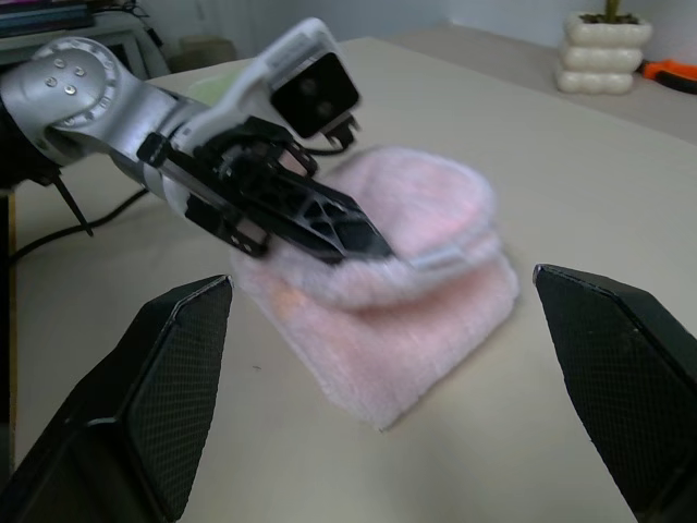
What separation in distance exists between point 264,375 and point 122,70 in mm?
189

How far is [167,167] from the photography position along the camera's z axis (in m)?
0.172

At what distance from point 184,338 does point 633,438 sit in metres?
0.075

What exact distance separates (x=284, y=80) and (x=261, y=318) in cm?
13.7

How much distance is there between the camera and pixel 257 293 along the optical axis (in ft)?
0.894

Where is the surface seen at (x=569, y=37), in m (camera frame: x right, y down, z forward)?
(0.283, -0.280, 0.534)

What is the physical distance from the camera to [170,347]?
67 mm

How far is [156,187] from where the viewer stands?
236 millimetres

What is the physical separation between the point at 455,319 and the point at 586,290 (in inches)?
6.11

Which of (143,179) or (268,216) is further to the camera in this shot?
(143,179)

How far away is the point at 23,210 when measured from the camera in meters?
0.373

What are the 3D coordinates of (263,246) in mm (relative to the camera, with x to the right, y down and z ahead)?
(-39, -7, 210)

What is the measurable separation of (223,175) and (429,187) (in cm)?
10.6

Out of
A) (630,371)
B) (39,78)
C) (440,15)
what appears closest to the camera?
(630,371)

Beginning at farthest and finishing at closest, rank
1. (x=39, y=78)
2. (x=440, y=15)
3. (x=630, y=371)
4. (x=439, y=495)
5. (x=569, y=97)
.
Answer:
(x=440, y=15), (x=569, y=97), (x=39, y=78), (x=439, y=495), (x=630, y=371)

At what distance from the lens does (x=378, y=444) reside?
0.202 m

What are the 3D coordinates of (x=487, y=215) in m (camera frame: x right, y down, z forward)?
(0.070, -0.022, 0.210)

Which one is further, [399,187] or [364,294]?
[399,187]

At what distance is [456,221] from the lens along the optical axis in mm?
208

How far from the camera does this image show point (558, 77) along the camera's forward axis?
21.93 inches

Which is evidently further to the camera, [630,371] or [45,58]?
[45,58]

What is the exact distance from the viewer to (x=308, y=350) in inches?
9.34

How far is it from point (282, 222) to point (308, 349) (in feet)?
0.273
